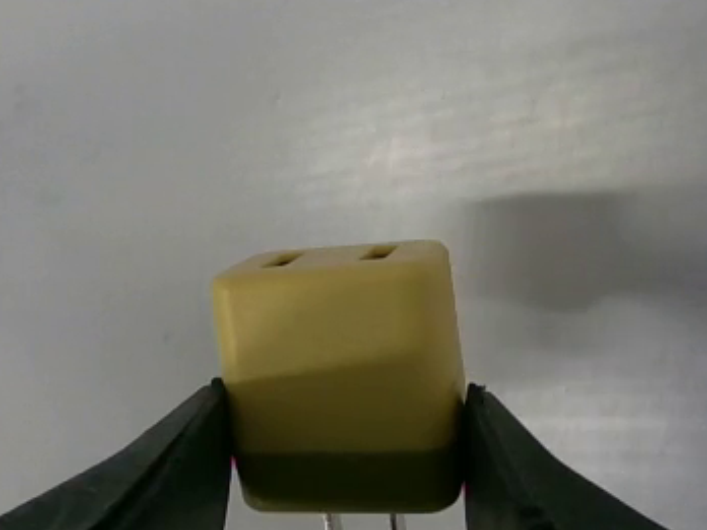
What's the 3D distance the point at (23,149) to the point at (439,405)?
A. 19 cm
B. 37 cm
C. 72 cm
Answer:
A.
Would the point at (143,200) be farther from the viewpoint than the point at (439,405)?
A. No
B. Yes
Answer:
B.
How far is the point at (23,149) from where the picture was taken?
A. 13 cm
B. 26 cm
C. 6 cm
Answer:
B.
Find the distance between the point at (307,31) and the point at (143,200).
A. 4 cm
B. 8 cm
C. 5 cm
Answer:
B.
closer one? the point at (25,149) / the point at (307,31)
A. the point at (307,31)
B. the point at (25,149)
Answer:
A.
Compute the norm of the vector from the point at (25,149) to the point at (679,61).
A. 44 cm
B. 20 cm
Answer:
B.
